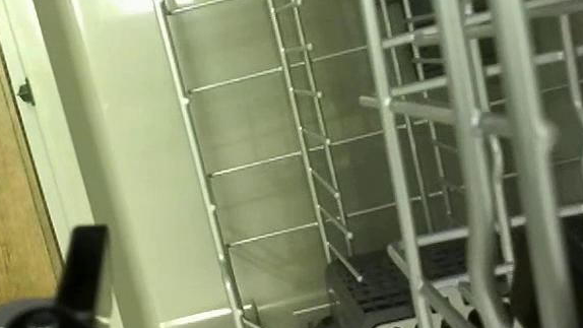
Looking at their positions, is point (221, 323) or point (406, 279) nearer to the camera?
point (406, 279)

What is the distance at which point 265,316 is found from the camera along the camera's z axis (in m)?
0.653

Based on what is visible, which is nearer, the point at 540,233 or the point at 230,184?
the point at 540,233

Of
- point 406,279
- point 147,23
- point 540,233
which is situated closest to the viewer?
point 540,233

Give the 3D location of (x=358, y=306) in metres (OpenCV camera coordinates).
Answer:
(0.042, 0.094, 0.500)

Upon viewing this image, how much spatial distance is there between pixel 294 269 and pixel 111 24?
0.260 metres

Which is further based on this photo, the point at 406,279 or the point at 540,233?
the point at 406,279

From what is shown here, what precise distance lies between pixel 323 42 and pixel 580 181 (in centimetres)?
24.2

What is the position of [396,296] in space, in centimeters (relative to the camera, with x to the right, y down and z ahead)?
(6.6, 8.6, 49.7)

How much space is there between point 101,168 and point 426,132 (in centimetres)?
27.7

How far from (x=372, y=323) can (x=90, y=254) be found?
0.341m

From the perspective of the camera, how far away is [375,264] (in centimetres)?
59.3

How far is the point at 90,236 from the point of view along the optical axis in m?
0.145

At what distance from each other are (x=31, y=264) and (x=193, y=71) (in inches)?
13.23

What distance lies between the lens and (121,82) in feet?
2.020

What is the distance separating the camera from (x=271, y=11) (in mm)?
616

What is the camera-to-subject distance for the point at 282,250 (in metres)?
0.646

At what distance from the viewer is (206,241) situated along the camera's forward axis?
64.1 cm

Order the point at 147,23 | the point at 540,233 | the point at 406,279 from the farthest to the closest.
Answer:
the point at 147,23 > the point at 406,279 > the point at 540,233

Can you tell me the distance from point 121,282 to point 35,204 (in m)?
0.214

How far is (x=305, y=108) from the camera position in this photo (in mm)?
635

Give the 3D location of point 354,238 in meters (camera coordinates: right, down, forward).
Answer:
(0.052, 0.064, 0.652)

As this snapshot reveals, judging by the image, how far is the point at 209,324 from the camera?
2.136 feet
